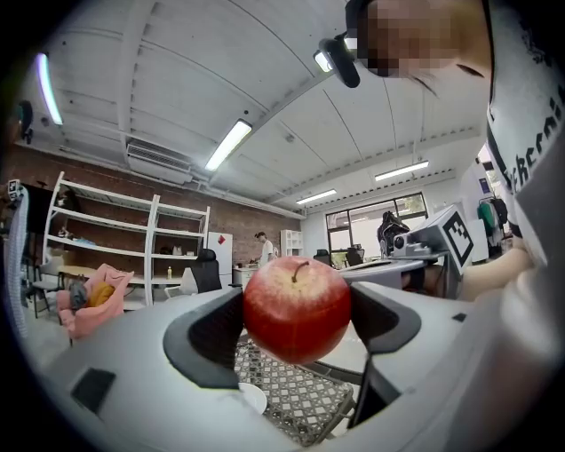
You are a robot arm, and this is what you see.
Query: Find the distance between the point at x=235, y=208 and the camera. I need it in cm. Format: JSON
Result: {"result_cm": 328.0}
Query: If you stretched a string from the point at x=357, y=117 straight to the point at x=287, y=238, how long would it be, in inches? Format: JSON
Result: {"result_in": 138.5}
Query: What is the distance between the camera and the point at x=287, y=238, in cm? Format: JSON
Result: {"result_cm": 419.7}
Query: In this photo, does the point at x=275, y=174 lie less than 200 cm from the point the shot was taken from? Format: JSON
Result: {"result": false}
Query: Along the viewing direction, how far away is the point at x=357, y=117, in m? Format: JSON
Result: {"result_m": 1.313}
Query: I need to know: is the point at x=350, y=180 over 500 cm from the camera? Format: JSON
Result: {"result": false}
